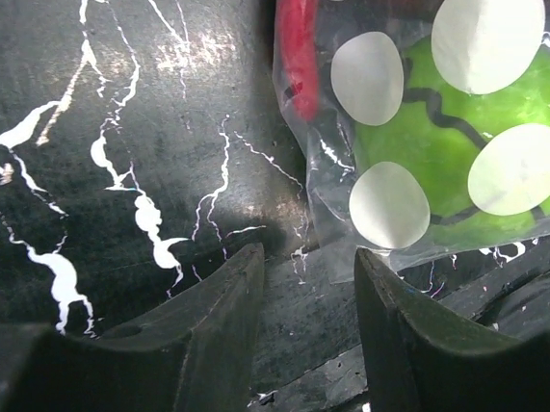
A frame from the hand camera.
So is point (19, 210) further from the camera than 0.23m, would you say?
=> nope
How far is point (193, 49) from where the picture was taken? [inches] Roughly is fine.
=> approx. 6in
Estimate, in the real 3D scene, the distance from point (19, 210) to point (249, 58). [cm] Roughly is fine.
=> approx. 10cm
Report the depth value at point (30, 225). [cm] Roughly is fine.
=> approx. 14cm
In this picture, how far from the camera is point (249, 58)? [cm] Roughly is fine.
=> approx. 16cm
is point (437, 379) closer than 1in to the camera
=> nope
